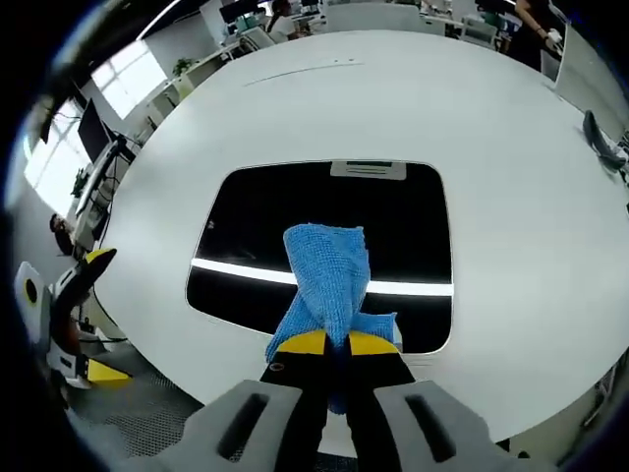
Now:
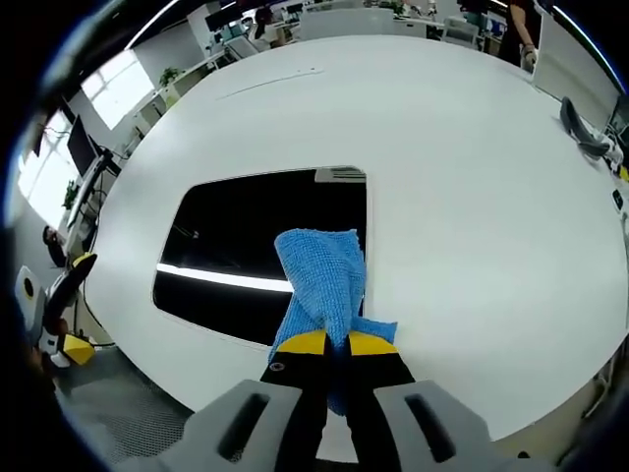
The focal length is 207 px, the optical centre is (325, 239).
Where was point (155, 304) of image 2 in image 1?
[188, 301]
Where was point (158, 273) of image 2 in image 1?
[193, 269]
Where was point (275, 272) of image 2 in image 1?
hidden
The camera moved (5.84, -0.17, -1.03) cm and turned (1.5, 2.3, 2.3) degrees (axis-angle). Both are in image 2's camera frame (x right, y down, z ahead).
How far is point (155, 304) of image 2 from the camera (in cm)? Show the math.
In image 1: (188, 301)
Lens distortion: too large to triangulate
Depth ≈ 16.5 cm
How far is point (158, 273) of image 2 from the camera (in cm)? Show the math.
In image 1: (193, 269)
Lens distortion: too large to triangulate
Depth ≈ 18.1 cm
